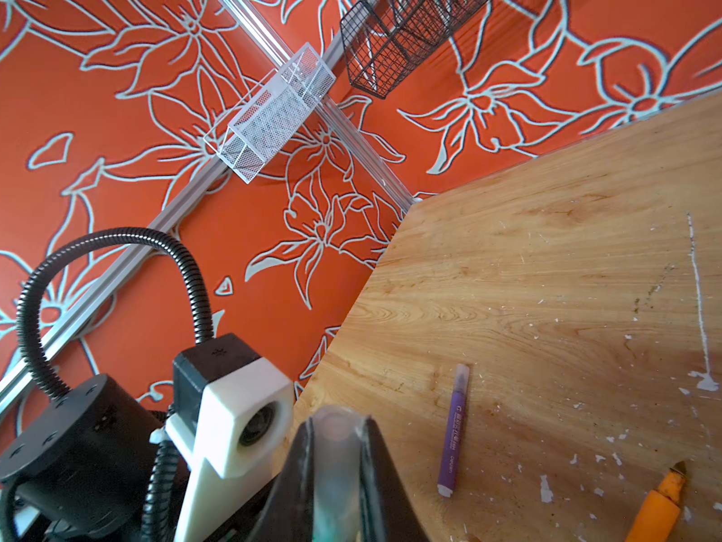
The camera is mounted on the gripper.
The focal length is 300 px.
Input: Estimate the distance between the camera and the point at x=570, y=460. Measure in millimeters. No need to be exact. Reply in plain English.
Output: From the viewpoint of this photo, the point at x=570, y=460 is 273 millimetres away.
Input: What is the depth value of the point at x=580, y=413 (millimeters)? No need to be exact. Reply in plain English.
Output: The depth of the point at x=580, y=413 is 289 millimetres.
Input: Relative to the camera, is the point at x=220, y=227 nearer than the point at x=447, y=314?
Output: nope
